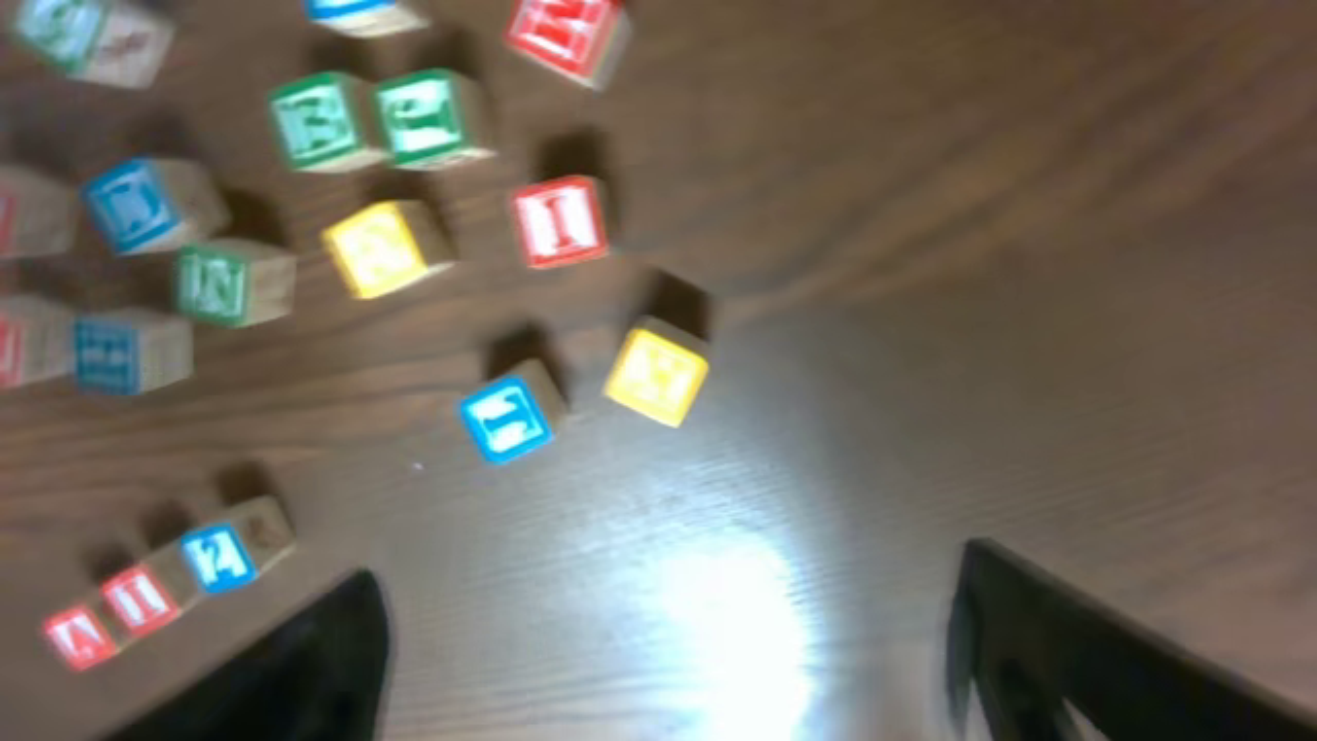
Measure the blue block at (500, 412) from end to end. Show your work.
Physical span ≈ 3.1 cm
Edges: (487, 386), (521, 454)
Span in the image = √((521 - 487)² + (454 - 386)²) = 76 px
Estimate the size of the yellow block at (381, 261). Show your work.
Physical span ≈ 3.1 cm
Edges: (358, 215), (395, 289)
Span in the image = √((395 - 358)² + (289 - 215)²) = 83 px
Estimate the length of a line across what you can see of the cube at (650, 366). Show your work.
Physical span ≈ 3.4 cm
Edges: (620, 352), (698, 390)
Span in the image = √((698 - 620)² + (390 - 352)²) = 87 px
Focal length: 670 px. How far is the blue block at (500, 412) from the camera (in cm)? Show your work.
Distance = focal length × physical span / span in the image = 670 × 3.1 / 76 = 27.3 cm
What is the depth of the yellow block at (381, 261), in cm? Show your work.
Distance = focal length × physical span / span in the image = 670 × 3.1 / 83 = 25.0 cm
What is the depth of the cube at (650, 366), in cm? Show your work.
Distance = focal length × physical span / span in the image = 670 × 3.4 / 87 = 26.2 cm
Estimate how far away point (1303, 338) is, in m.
0.261
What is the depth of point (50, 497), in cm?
34.5
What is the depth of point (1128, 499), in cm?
28.4
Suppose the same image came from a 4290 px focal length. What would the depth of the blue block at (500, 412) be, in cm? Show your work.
Distance = focal length × physical span / span in the image = 4290 × 3.1 / 76 = 175.0 cm
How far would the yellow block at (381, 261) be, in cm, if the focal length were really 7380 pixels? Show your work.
Distance = focal length × physical span / span in the image = 7380 × 3.1 / 83 = 275.6 cm
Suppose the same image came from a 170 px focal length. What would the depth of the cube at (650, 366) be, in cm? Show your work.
Distance = focal length × physical span / span in the image = 170 × 3.4 / 87 = 6.6 cm
